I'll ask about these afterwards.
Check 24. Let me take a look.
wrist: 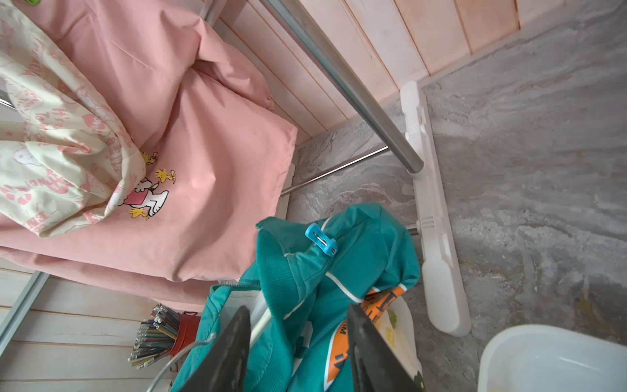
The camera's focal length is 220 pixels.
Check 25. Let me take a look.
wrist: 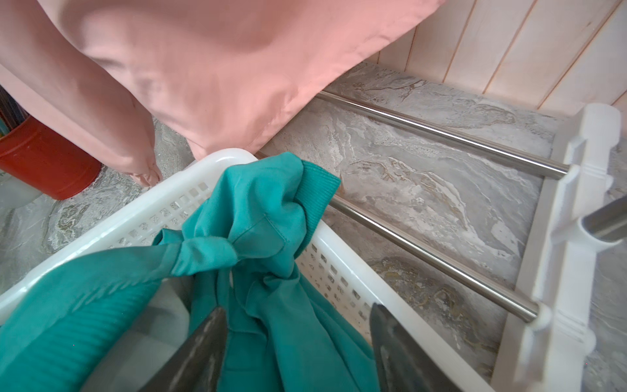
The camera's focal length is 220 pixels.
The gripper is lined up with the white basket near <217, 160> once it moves 8.4 centimetres to the left and 1.9 centimetres up.
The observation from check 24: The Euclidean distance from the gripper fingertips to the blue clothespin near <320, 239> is 9.4 centimetres.
